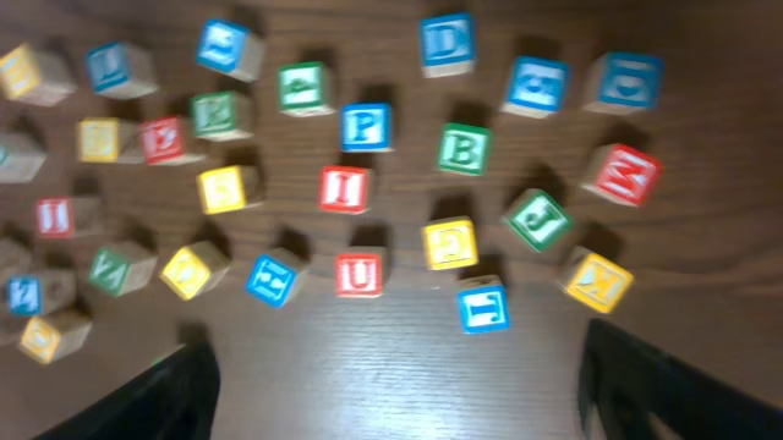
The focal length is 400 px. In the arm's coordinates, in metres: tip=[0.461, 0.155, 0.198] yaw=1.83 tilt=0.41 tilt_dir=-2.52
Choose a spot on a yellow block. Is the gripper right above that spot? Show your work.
Yellow block: pixel (449, 237)
Where the gripper would land: (428, 258)
Offset right in the image ≈ 0.014 m
Offset up in the image ≈ 0.015 m
Image right, in the arm's axes = (cos(yaw), sin(yaw)) = (cos(1.83), sin(1.83)) = (-0.256, 0.967)
Image up, in the arm's axes = (-sin(yaw), cos(yaw)) = (-0.967, -0.256)
Move = offset right × image right + offset up × image up = 0.014 × (-0.256, 0.967) + 0.015 × (-0.967, -0.256) = (-0.018, 0.010) m
Target = tip + move = (0.461, 0.155) + (-0.018, 0.010) = (0.443, 0.165) m
Length of the move = √((-0.018)² + 0.010²) = 0.021 m
Lined up (within 0.02 m)? 0.021 ≥ 0.02, so no
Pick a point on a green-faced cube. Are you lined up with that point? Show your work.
Green-faced cube: pixel (536, 218)
Where the gripper would land: (428, 258)
Offset right in the image ≈ 0.070 m
Offset up in the image ≈ 0.028 m
Image right, in the arm's axes = (cos(yaw), sin(yaw)) = (cos(1.83), sin(1.83)) = (-0.256, 0.967)
Image up, in the arm's axes = (-sin(yaw), cos(yaw)) = (-0.967, -0.256)
Move = offset right × image right + offset up × image up = 0.070 × (-0.256, 0.967) + 0.028 × (-0.967, -0.256) = (-0.045, 0.061) m
Target = tip + move = (0.461, 0.155) + (-0.045, 0.061) = (0.416, 0.216) m
Length of the move = √((-0.045)² + 0.061²) = 0.076 m
Lined up (within 0.02 m)? 0.076 ≥ 0.02, so no
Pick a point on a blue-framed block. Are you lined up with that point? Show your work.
Blue-framed block: pixel (365, 117)
Where the gripper would land: (428, 258)
Offset right in the image ≈ -0.042 m
Offset up in the image ≈ 0.094 m
Image right, in the arm's axes = (cos(yaw), sin(yaw)) = (cos(1.83), sin(1.83)) = (-0.256, 0.967)
Image up, in the arm's axes = (-sin(yaw), cos(yaw)) = (-0.967, -0.256)
Move = offset right × image right + offset up × image up = -0.042 × (-0.256, 0.967) + 0.094 × (-0.967, -0.256) = (-0.080, -0.065) m
Target = tip + move = (0.461, 0.155) + (-0.080, -0.065) = (0.381, 0.090) m
Length of the move = √((-0.080)² + (-0.065)²) = 0.103 m
Lined up (within 0.02 m)? 0.103 ≥ 0.02, so no
